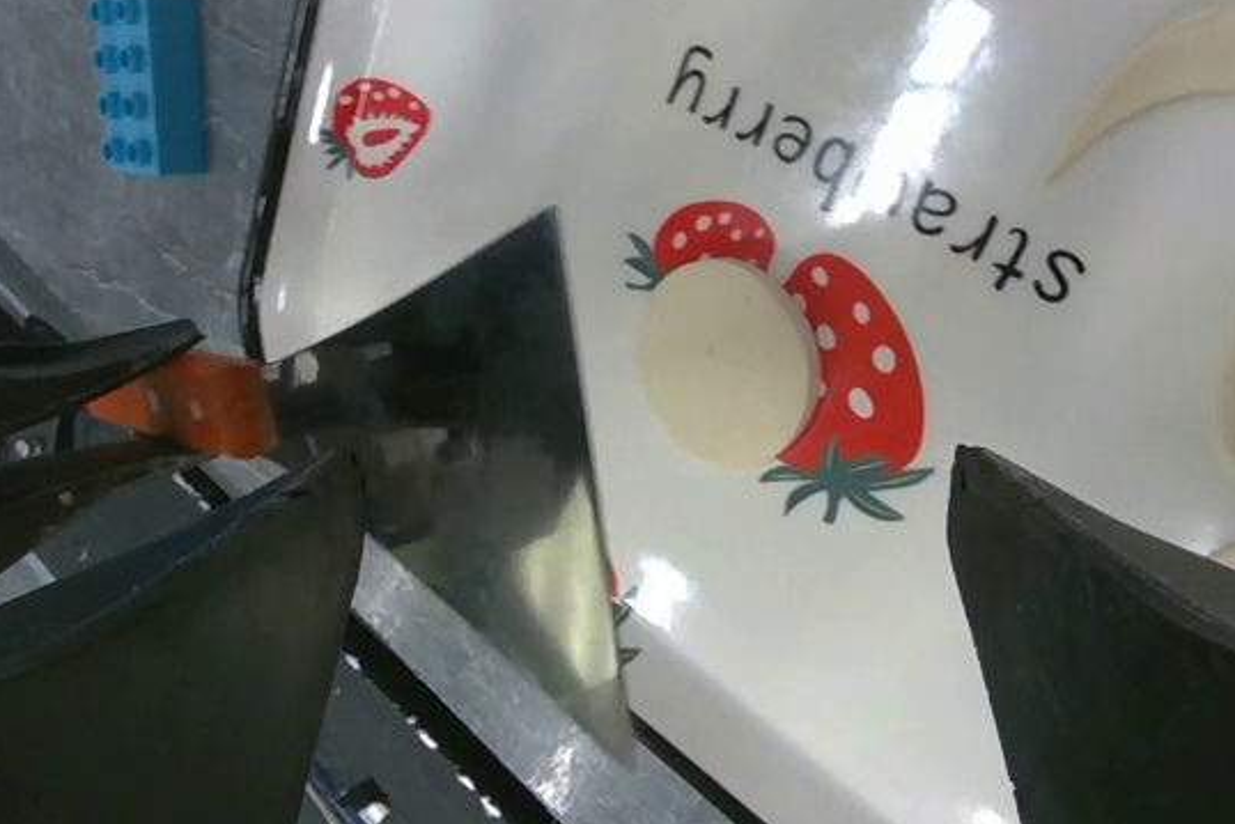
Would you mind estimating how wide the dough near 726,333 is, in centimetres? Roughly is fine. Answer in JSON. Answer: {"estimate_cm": 5}
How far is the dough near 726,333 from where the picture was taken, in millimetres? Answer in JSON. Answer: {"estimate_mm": 247}
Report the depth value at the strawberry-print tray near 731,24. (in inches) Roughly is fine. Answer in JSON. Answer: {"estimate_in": 9}
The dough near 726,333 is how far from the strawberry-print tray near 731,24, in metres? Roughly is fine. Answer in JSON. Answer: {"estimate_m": 0.07}
